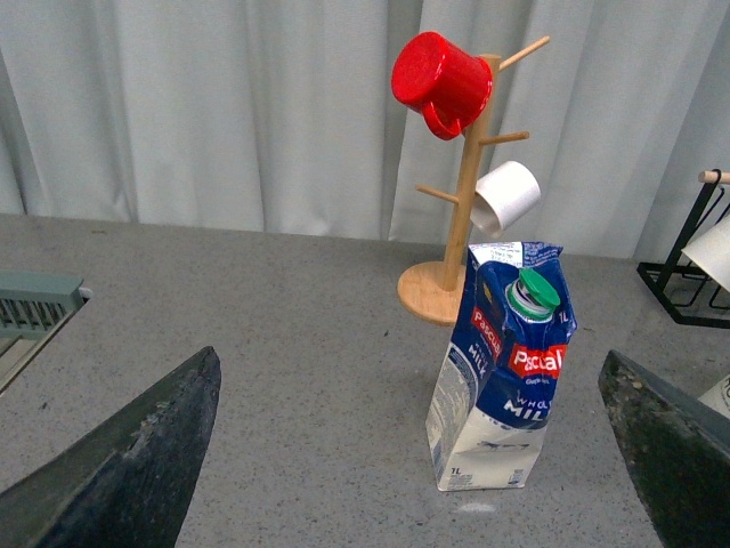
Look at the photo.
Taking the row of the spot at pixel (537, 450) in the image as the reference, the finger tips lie above it.
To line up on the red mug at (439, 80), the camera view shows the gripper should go up.
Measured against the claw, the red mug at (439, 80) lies right.
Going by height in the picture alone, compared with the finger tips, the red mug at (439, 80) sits higher.
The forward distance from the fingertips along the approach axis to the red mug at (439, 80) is 14 in.
